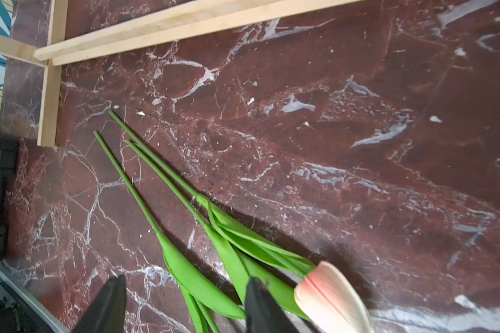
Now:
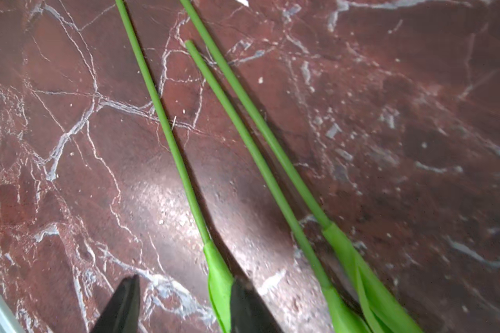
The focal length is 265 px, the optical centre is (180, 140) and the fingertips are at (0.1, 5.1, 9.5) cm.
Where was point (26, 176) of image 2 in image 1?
[75, 249]
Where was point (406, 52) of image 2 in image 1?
[199, 109]
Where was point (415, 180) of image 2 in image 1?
[220, 158]
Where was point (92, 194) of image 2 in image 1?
[108, 239]
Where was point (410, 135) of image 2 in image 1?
[212, 141]
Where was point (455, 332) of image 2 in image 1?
[257, 219]
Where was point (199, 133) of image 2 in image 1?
[143, 180]
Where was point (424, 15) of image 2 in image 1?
[199, 93]
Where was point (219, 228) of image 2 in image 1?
[164, 224]
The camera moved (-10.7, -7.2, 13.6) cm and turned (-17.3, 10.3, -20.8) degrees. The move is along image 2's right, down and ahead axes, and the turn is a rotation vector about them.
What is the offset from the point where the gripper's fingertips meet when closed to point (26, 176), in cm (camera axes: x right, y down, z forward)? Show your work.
In image 1: (75, 249)
Lens distortion: small, but non-square pixels can throw off triangulation
Depth ≈ 23.4 cm
Right of the camera ≈ -13.7 cm
Down from the camera ≈ 3.0 cm
From the fingertips = (right, down, depth) − fingertips = (-13.7, 3.0, 23.4) − (0.1, 5.1, 9.5) = (-13.8, -2.1, 13.9) cm
Between the fingers? no
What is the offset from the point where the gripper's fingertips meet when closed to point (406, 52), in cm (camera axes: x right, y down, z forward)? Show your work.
In image 1: (199, 109)
Lens distortion: small
Corrected for the turn = (199, 109) rotated by (17.3, -10.3, 20.8) degrees = (177, 25)
Parallax in x = 177 − 406 = -229 px
Pixels from centre = 177 − 180 = -3 px
Depth = (focal length × move right − pixels from centre × move ahead) ÷ parallax = (265 × (-10.7) − (-3) × 13.6) ÷ (-229) = (-2835.5 − (-40.8)) ÷ (-229) = -2794.7 ÷ (-229) = 12.2 cm
Right of the camera ≈ 10.5 cm
Down from the camera ≈ -3.8 cm
From the fingertips = (right, down, depth) − fingertips = (10.5, -3.8, 12.2) − (0.1, 5.1, 9.5) = (10.4, -8.9, 2.7) cm
Between the fingers? no
